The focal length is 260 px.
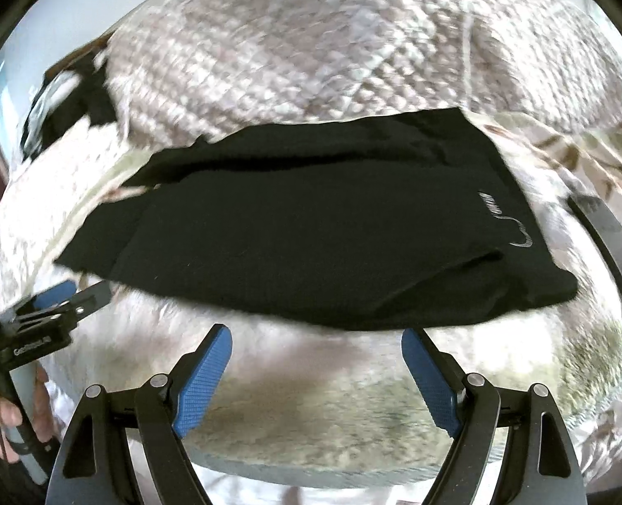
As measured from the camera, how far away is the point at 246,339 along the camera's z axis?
0.141 metres

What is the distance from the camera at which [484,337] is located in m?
0.113

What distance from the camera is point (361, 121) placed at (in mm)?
353

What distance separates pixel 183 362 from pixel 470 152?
320mm

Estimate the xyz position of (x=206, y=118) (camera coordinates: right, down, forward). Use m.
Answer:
(-0.223, -0.287, 0.456)

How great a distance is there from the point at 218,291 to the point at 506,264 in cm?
19.1

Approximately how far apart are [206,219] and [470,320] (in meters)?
0.230

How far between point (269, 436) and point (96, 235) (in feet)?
1.161

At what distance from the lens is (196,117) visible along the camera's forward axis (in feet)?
1.487

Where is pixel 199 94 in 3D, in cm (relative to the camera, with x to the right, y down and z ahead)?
(-23.5, -33.5, 42.5)

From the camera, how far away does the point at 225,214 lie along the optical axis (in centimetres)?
22.8

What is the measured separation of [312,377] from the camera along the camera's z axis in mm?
121

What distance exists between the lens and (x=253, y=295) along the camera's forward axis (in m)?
0.153

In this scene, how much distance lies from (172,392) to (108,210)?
0.397 meters

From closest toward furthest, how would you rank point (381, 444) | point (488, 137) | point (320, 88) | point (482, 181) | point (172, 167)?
point (381, 444), point (482, 181), point (488, 137), point (172, 167), point (320, 88)

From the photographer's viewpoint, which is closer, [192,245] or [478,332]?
[478,332]

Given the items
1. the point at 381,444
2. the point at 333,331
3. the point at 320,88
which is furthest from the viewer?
the point at 320,88

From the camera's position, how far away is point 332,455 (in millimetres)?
90

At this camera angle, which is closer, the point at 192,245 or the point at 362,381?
the point at 362,381

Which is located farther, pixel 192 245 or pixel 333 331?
pixel 192 245

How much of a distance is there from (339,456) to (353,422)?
19 mm

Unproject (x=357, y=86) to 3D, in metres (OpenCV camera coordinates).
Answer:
(0.085, -0.309, 0.394)

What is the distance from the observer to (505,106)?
34.9cm
